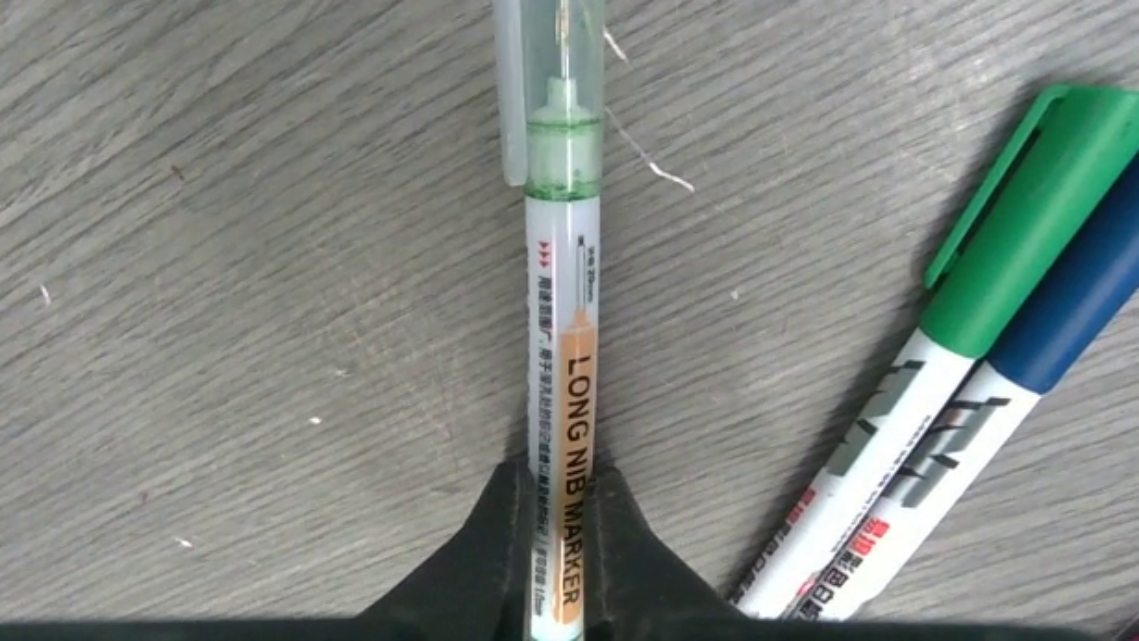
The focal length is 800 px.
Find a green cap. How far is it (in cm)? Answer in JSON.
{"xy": [1088, 126], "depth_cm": 10.7}
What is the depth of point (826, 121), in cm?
11.8
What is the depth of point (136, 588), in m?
0.17
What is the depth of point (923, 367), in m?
0.12
